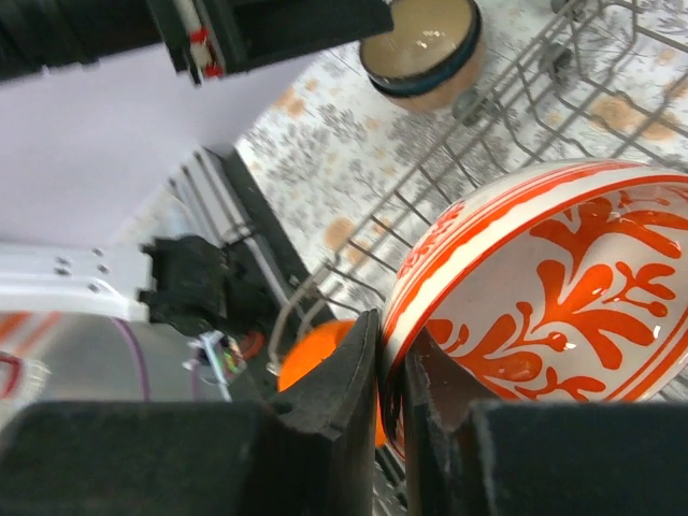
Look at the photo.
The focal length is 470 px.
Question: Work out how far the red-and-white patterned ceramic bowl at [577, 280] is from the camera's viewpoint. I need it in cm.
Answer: Around 16.7 cm.

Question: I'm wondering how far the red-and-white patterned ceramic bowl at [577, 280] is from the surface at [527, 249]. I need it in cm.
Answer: Approximately 2.6 cm.

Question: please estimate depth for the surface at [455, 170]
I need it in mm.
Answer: Somewhere near 480 mm.

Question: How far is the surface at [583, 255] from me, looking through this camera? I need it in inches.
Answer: The depth is 6.3 in.

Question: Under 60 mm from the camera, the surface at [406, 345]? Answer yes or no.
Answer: No

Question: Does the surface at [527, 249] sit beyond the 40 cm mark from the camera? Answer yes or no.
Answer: No

